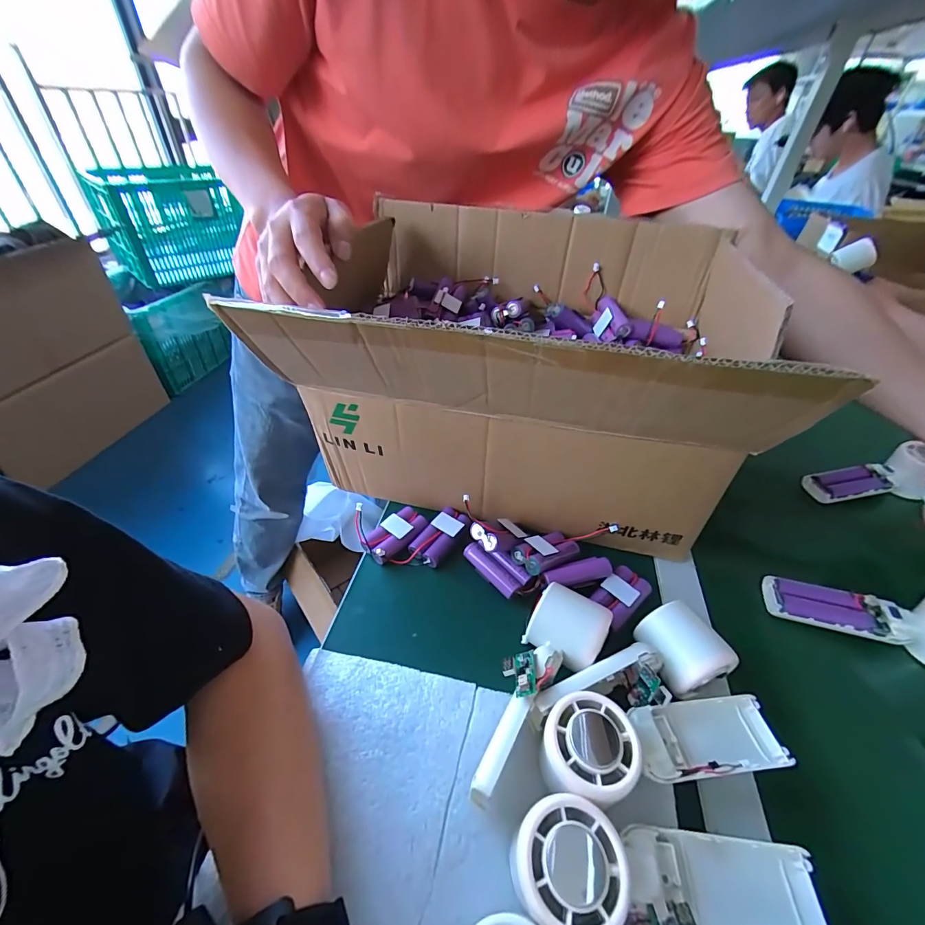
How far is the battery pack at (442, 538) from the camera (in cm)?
42.2
